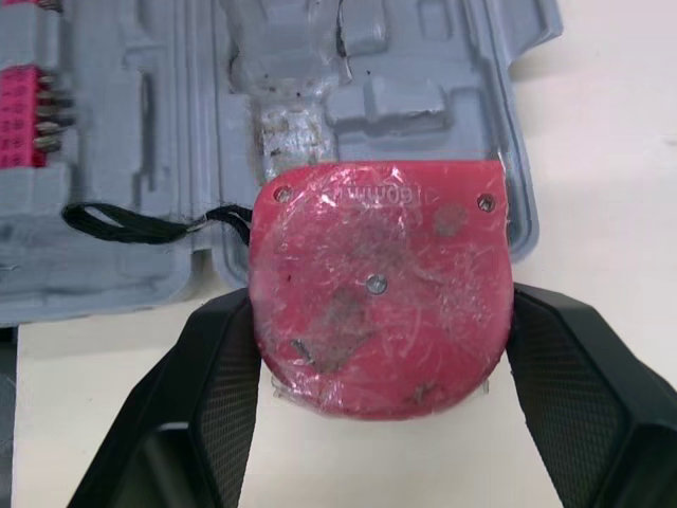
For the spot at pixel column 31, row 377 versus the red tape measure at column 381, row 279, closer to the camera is the red tape measure at column 381, row 279.
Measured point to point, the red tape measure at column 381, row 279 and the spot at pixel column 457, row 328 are 1.9 centimetres apart.
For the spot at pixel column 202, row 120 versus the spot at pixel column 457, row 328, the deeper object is the spot at pixel column 202, row 120.
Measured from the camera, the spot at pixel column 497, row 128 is 17.4 centimetres away.
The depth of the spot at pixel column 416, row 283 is 8.8 centimetres.
